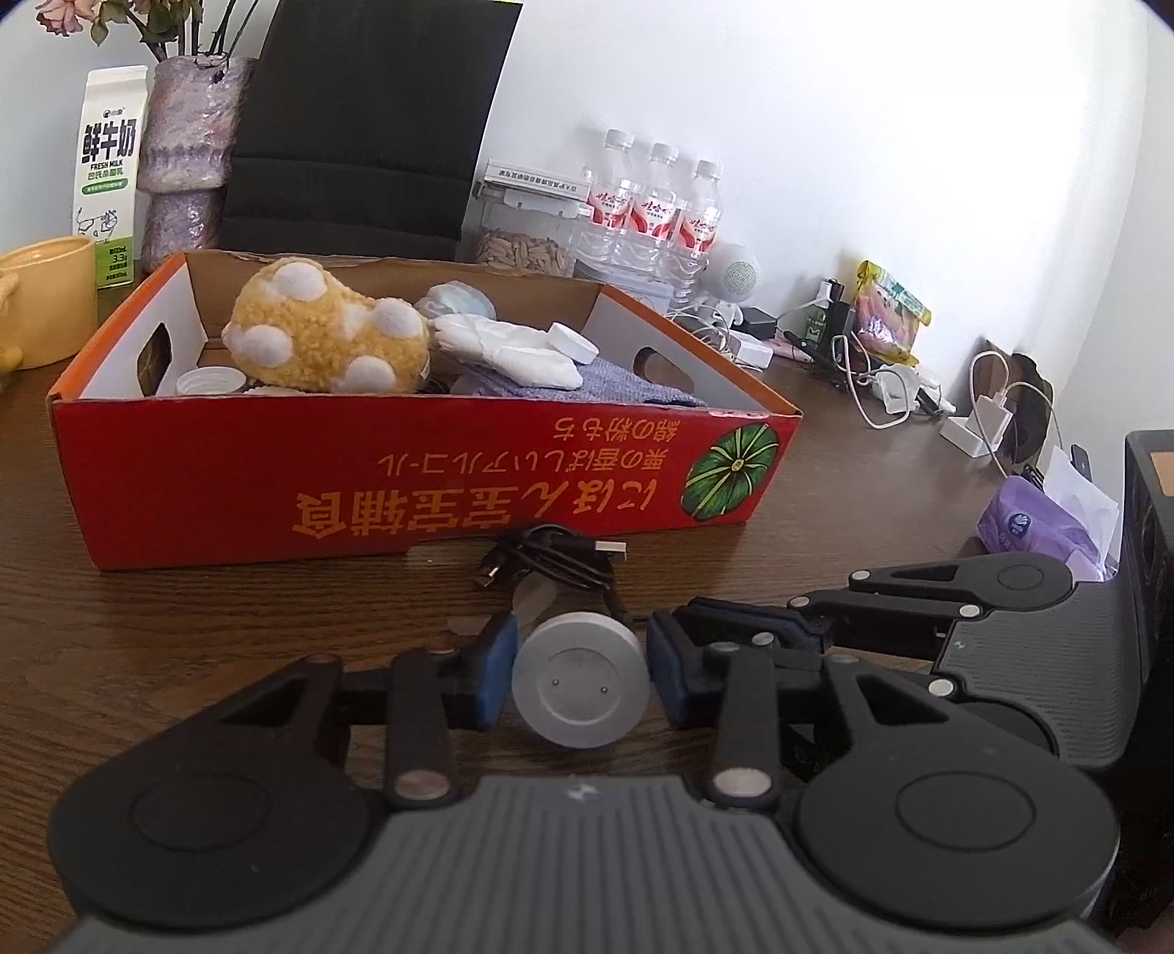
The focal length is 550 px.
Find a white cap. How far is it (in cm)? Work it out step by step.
Pixel: (564, 339)
Edges: (548, 330), (594, 358)
Size in pixels = sqrt((594 - 548)^2 + (358 - 330)^2) = 54 px
True size: about 2.9 cm
Distance = focal length * true size / size in pixels = 550 * 2.9 / 54 = 29.5 cm
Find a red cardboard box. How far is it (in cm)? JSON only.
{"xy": [242, 478], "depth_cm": 15.4}
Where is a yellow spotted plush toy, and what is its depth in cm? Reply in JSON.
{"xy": [299, 329], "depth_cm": 20.8}
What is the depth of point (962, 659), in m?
0.121
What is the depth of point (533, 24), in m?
0.465
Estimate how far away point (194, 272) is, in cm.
27.1
